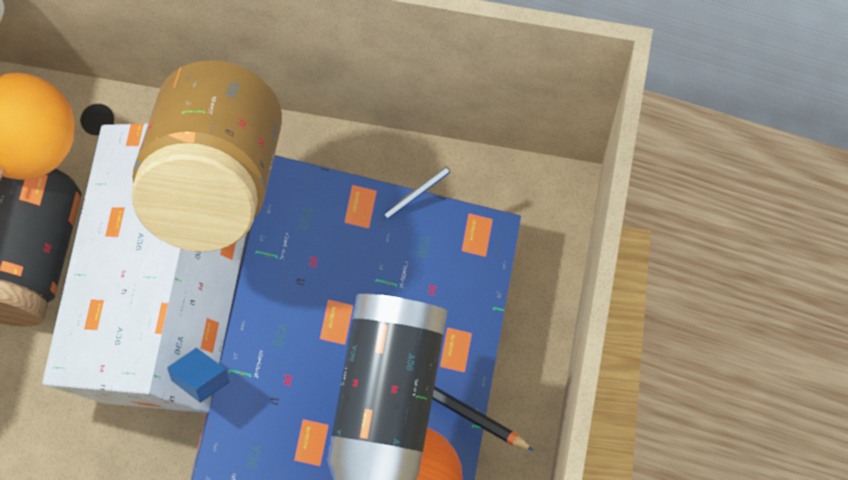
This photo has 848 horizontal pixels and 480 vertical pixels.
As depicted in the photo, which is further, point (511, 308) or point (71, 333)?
point (511, 308)

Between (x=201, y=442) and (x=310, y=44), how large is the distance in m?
0.277

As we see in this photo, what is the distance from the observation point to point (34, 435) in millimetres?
1225

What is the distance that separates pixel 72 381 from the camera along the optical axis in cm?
114.2

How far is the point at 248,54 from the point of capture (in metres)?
1.214

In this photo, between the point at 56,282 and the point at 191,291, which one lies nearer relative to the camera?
the point at 191,291

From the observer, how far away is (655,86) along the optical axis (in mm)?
1643

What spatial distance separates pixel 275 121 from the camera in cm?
109.2

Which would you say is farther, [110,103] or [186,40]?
[110,103]

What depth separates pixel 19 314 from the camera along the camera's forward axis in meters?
1.206

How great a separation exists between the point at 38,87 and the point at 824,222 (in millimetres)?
570

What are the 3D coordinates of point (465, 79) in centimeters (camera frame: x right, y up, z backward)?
(2.8, 10.9, -118.6)

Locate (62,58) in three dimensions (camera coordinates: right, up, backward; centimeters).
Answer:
(-26.7, 13.4, -128.6)

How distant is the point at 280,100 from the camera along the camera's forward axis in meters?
1.285

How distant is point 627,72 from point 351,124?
262mm

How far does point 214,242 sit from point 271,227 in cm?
12.5

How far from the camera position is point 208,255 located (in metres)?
1.146

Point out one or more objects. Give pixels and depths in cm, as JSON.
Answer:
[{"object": "box", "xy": [134, 295], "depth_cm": 113.4}, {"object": "coin", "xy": [96, 118], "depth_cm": 129.8}]
